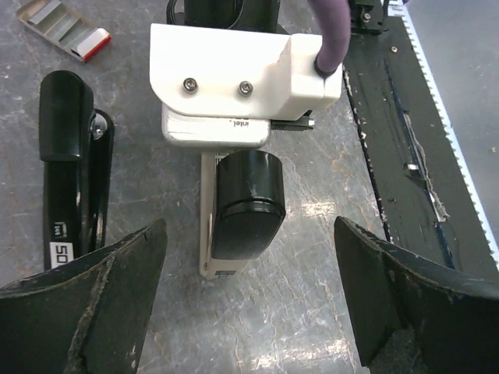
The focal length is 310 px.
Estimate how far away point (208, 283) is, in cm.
25.2
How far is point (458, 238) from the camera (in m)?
0.315
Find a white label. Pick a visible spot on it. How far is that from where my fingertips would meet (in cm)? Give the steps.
Where the fingertips would meet: pixel (249, 227), depth ≈ 14.9 cm
White label: pixel (61, 251), depth ≈ 20.1 cm
Forward = object depth - fingertip depth = 20.1 - 14.9 = 5.2 cm
Right of the fingertips ≈ -12.6 cm
Down from the fingertips ≈ 2.3 cm
Distance = sqrt(forward^2 + right^2 + down^2) = sqrt(5.2^2 + (-12.6)^2 + 2.3^2) = 13.8 cm
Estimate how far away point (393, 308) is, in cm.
8.8
